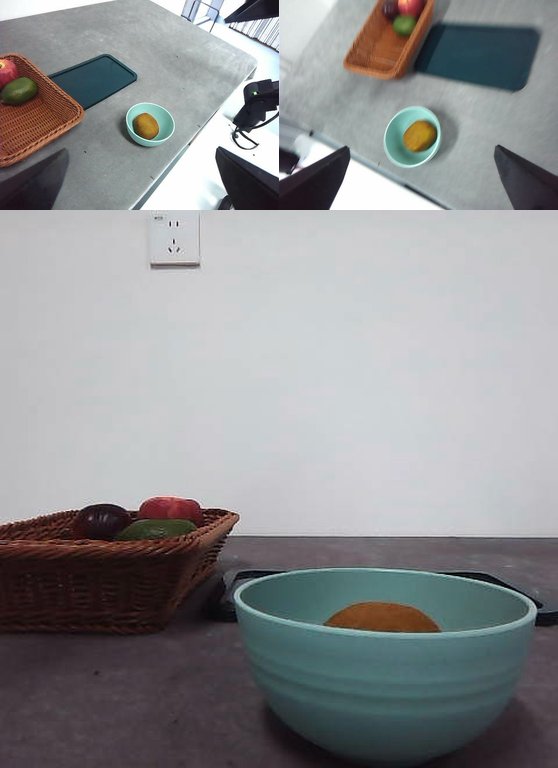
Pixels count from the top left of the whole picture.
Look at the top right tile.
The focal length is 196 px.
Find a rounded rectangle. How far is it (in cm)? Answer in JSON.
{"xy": [481, 55], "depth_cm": 44.9}
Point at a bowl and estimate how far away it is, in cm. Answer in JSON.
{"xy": [392, 142], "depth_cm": 41.3}
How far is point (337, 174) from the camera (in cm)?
10.7
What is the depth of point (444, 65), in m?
0.479
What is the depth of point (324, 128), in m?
0.554
